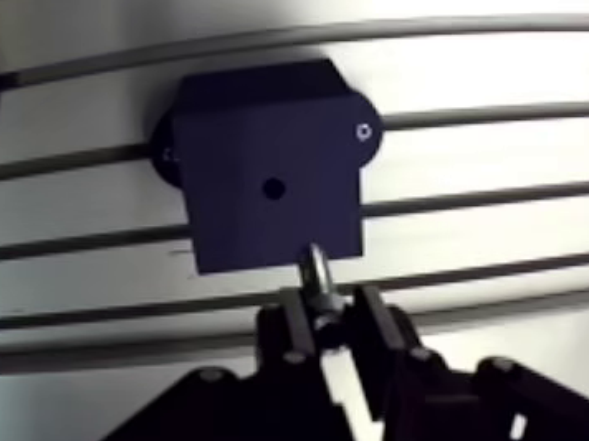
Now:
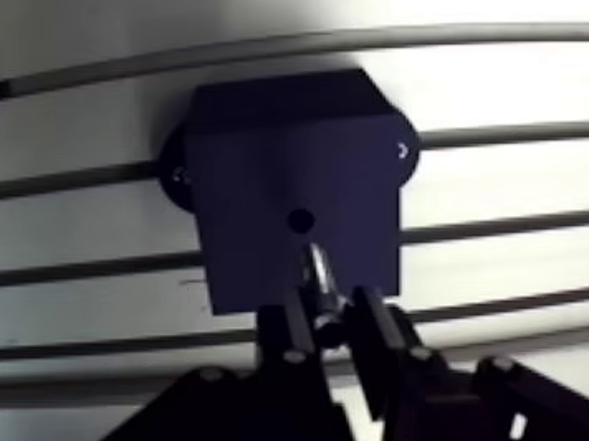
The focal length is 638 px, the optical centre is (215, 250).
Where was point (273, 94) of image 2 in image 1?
[250, 82]
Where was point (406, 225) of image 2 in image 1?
[367, 199]
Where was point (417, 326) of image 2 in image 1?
[387, 293]
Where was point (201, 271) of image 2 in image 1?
[188, 242]
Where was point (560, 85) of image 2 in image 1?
[511, 71]
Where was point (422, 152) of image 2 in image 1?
[385, 133]
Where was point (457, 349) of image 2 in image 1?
[423, 316]
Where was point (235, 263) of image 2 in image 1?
[219, 233]
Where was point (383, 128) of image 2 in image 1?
[346, 108]
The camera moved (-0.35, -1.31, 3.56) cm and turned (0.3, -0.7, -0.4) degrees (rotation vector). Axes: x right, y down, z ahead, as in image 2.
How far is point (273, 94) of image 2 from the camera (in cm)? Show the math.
Same point in image 1: (250, 82)
Lens distortion: too large to triangulate
Depth ~ 24.7 cm
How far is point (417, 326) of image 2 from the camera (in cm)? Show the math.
Same point in image 1: (387, 293)
Lens distortion: too large to triangulate
Depth ~ 33.6 cm
